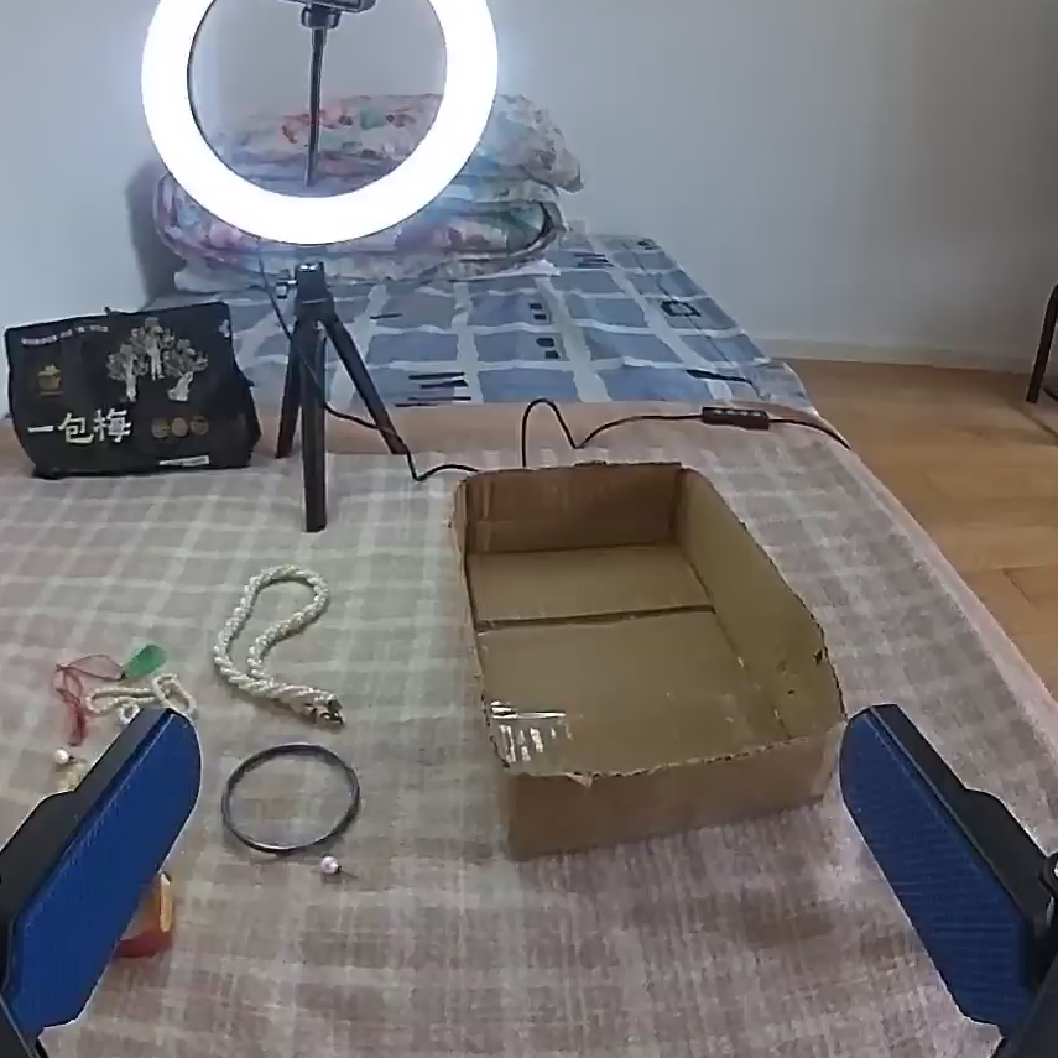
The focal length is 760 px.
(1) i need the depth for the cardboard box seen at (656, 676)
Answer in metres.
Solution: I'd estimate 0.42 metres.
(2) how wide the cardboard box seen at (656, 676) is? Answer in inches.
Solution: Around 7 inches across.
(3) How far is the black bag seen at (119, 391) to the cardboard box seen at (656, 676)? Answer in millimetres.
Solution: Straight line: 505 millimetres.
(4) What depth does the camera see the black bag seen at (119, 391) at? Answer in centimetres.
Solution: The camera is 60 centimetres from the black bag seen at (119, 391).
